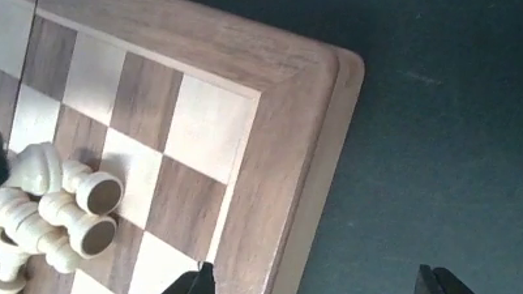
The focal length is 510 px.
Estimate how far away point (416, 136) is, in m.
0.166
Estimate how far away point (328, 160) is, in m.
0.171
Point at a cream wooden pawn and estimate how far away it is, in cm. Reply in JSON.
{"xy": [91, 231], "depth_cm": 18.7}
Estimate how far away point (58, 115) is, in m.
0.212
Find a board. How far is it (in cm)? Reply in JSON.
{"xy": [217, 111], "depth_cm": 17.3}
